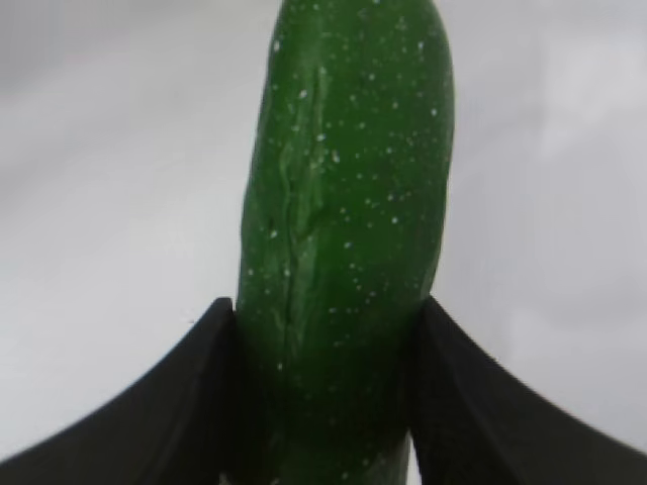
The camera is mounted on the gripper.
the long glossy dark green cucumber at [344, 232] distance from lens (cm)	9
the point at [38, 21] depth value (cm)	16
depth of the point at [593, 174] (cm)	18
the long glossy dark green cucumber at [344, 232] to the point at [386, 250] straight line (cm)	1
